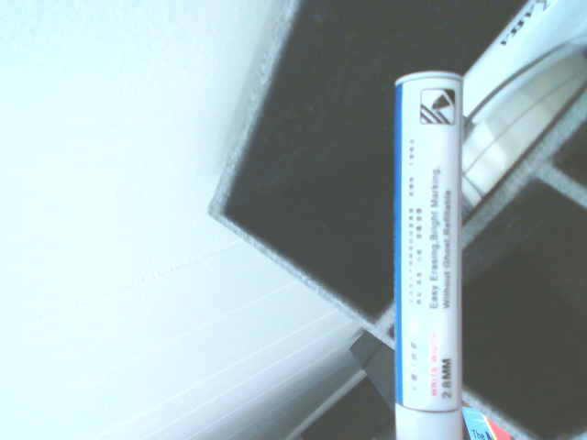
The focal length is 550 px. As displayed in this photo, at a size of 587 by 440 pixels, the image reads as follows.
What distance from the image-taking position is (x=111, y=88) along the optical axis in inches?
5.91

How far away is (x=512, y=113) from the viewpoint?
6.30 inches

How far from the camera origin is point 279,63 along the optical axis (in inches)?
6.04

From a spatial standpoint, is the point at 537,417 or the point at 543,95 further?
the point at 537,417

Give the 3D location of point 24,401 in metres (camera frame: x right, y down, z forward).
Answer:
(-0.137, 0.095, 0.284)

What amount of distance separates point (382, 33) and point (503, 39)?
0.230ft

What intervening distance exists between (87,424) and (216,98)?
11.71 inches

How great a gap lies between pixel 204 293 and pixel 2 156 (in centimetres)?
18.0

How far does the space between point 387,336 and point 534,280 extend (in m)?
0.09

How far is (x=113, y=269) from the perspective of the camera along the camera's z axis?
22.9 cm

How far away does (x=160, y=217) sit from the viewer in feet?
0.72

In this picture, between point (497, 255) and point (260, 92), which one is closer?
point (260, 92)

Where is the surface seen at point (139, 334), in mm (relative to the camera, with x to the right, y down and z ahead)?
(-84, 65, 304)

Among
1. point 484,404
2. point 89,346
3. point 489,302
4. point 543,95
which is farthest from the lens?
point 89,346

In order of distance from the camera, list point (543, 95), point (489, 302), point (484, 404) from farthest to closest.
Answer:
point (489, 302)
point (484, 404)
point (543, 95)

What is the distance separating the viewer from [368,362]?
82.9 centimetres

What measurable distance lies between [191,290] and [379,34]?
0.18m

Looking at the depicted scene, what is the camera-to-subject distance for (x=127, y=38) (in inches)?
5.53

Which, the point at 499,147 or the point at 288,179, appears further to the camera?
the point at 288,179

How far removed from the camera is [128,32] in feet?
0.46

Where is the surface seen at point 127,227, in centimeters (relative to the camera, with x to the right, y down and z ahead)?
(-6.3, 0.5, 21.0)

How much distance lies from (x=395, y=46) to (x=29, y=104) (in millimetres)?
113

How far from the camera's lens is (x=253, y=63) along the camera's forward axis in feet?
0.58
